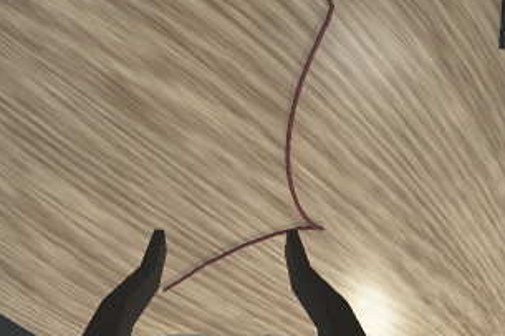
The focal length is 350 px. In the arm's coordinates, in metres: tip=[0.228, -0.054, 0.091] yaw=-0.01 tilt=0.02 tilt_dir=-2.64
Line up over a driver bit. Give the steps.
Driver bit: pixel (504, 15)
Going straight down, the gripper lands at: (228, 164)
Offset right in the image ≈ 0.206 m
Offset up in the image ≈ 0.133 m
Image right, in the arm's axes = (cos(yaw), sin(yaw)) = (cos(-0.01), sin(-0.01)) = (1.000, -0.010)
Image up, in the arm's axes = (-sin(yaw), cos(yaw)) = (0.010, 1.000)
Move = offset right × image right + offset up × image up = 0.206 × (1.000, -0.010) + 0.133 × (0.010, 1.000) = (0.207, 0.131) m
Target = tip + move = (0.228, -0.054) + (0.207, 0.131) = (0.435, 0.077) m
Length of the move = √(0.207² + 0.131²) = 0.245 m
Lined up before the move (within 0.02 m)? 0.245 ≥ 0.02, so no
